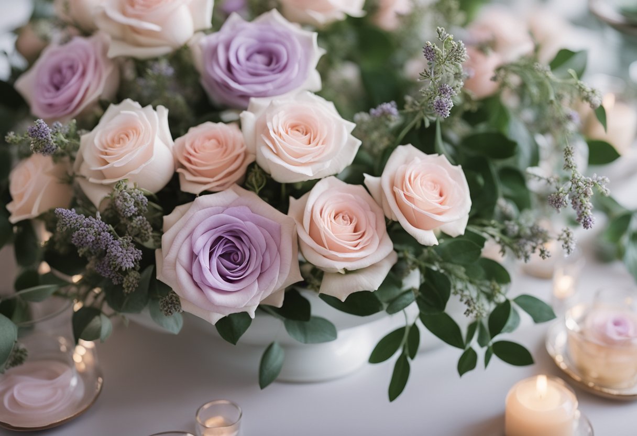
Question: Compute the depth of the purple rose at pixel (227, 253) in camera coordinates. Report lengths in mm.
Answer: 566 mm.

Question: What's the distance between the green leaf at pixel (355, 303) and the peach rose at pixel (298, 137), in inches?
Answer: 4.3 in.

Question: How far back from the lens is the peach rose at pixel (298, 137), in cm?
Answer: 57.5 cm.

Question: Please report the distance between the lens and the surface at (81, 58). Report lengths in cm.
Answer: 67.7 cm.

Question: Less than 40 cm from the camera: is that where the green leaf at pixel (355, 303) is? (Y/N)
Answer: N.

